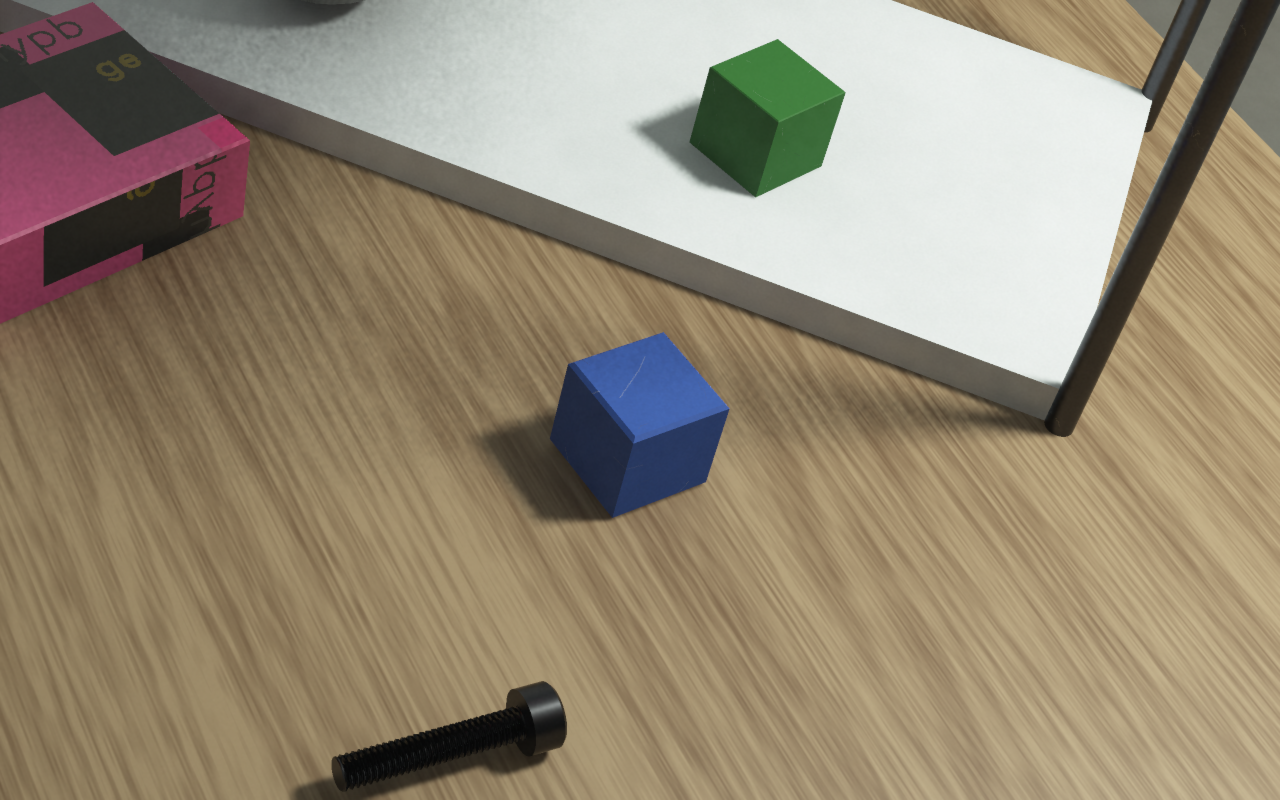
Input: Planning a pinch grasp: is the cube at (638, 423) narrower than the 2 centimetres finger gap? (yes/no)
Output: No
Input: Looking at this photo, what's the depth of the block at (766, 117)? Spell it out.
Output: Sixty-one centimetres
Input: please estimate depth for the cube at (638, 423)
Spell it out.
Output: Fifty-three centimetres
Input: So how far away from us is the bolt at (516, 723) in this picture? Spell it out.
Output: Forty-eight centimetres
